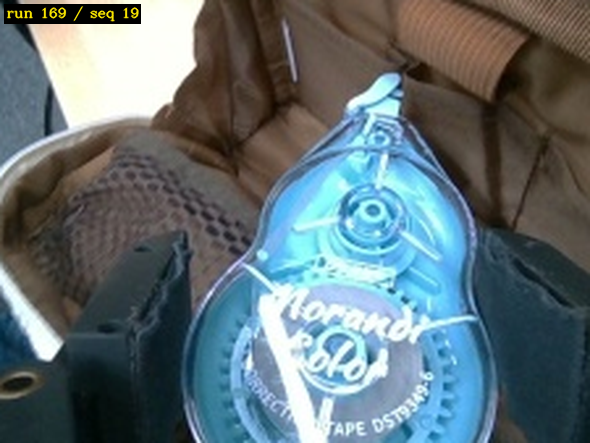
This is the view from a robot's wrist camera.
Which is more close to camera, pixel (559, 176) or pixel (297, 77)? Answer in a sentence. That's pixel (559, 176).
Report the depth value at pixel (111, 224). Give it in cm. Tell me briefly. 14.4 cm, roughly.
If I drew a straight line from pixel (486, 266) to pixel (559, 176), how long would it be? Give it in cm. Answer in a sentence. I'd say 4.6 cm.
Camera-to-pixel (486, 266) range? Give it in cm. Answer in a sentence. I'd estimate 9.2 cm.
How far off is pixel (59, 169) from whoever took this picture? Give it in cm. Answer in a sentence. It's 15.5 cm away.
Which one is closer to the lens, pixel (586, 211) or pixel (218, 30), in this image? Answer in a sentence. The closer one is pixel (586, 211).
